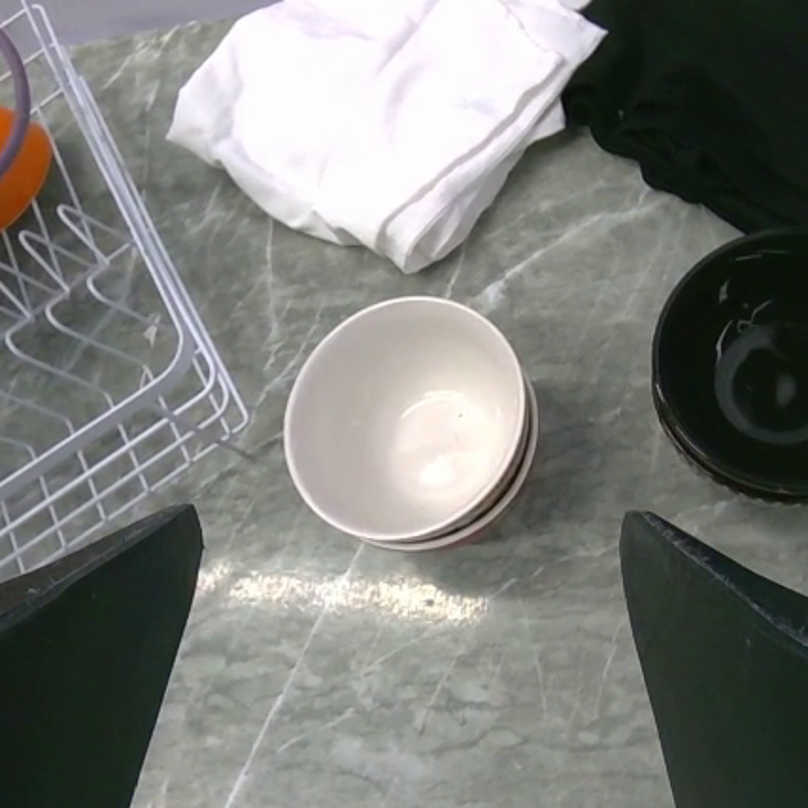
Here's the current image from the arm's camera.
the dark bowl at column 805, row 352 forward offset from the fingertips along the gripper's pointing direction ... 162 mm.
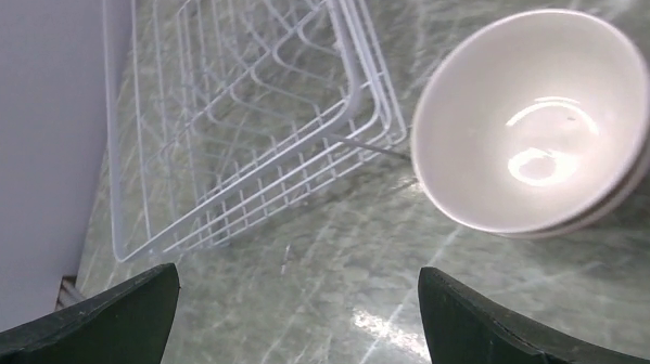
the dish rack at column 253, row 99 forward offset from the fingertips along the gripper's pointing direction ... 346 mm.
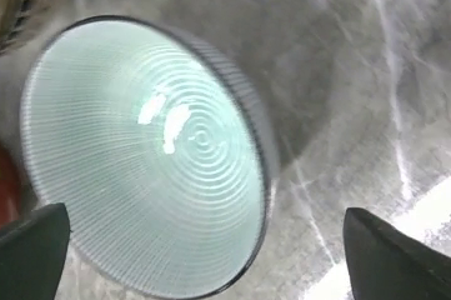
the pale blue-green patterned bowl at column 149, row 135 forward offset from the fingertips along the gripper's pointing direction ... 74 mm.
